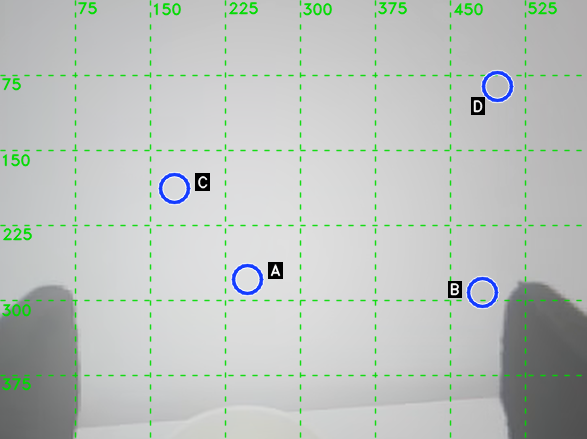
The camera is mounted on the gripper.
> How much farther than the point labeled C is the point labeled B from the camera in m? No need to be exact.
0.08
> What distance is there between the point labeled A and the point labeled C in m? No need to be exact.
0.08
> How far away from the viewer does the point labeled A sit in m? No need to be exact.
0.50
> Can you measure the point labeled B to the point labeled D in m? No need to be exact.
0.15
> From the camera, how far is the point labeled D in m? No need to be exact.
0.45
